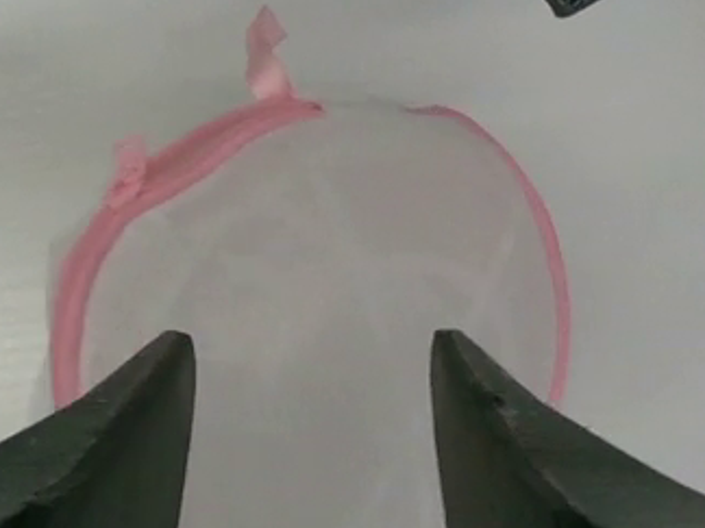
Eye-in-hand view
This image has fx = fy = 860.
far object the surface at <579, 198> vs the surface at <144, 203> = the surface at <579, 198>
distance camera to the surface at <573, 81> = 15.5 in
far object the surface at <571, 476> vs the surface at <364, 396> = the surface at <364, 396>
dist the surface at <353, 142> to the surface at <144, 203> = 3.6 in
